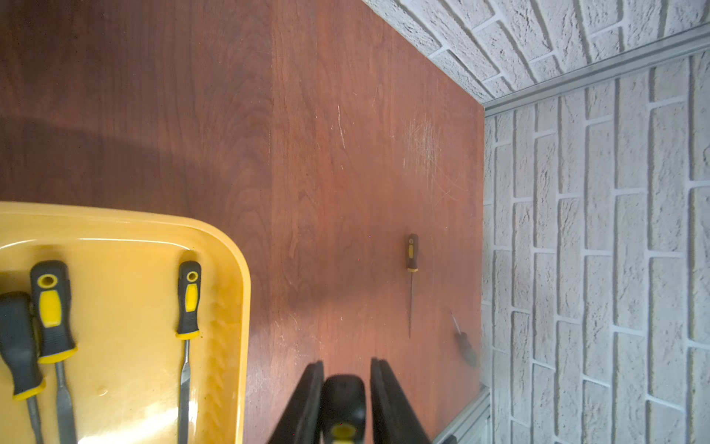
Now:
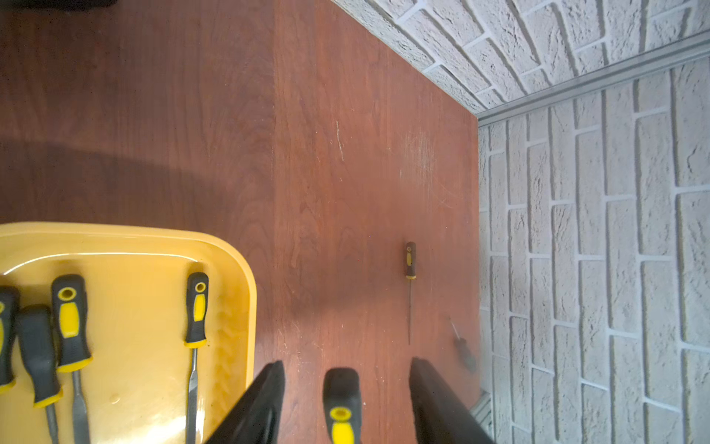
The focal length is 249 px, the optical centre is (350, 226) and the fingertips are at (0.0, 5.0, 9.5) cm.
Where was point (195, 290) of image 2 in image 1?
[186, 279]
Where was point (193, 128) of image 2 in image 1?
[184, 108]
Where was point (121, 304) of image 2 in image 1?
[107, 293]
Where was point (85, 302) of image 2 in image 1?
[68, 290]
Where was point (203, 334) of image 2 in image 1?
[196, 325]
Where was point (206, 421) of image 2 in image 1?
[199, 415]
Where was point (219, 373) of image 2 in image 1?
[212, 366]
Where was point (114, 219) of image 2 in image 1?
[99, 202]
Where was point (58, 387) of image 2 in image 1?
[40, 378]
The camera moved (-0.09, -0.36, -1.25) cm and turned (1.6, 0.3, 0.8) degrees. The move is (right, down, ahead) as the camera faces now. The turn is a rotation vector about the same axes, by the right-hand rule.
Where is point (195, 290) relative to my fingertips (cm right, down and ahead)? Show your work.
Same point in image 1: (186, 279)
Lens distortion: small
Corrected for the turn = (186, 279) rotated by (-1.6, -0.3, -0.8) degrees = (184, 289)
Shift in x = 184 - 195 = -11 px
Pixels from centre = 184 - 350 = -166 px
Depth = (focal length * move right - pixels from centre * move ahead) / shift = (249 * (-0.09) - (-166) * (-1.25)) / (-11) = (-22.41 - 207.5) / (-11) = -229.91 / (-11) = 20.9 cm
Right of the camera ≈ -13.1 cm
Down from the camera ≈ 5.0 cm
From the fingertips = (right, down, depth) - fingertips = (-13.1, 5.0, 20.9) - (0.0, 5.0, 9.5) = (-13.1, 0.0, 11.4) cm
Would the fingertips close on that exact spot? no
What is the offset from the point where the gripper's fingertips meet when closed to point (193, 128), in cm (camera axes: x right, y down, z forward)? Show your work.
Same point in image 1: (184, 108)
Lens distortion: small
Corrected for the turn = (184, 108) rotated by (-1.6, -0.3, -0.8) degrees = (183, 118)
Shift in x = 183 - 193 = -10 px
Pixels from centre = 183 - 350 = -167 px
Depth = (focal length * move right - pixels from centre * move ahead) / shift = (249 * (-0.09) - (-167) * (-1.25)) / (-10) = (-22.41 - 208.75) / (-10) = -231.16 / (-10) = 23.1 cm
Right of the camera ≈ -14.6 cm
Down from the camera ≈ -8.6 cm
From the fingertips = (right, down, depth) - fingertips = (-14.6, -8.6, 23.1) - (0.0, 5.0, 9.5) = (-14.6, -13.6, 13.6) cm
Would the fingertips close on that exact spot? no
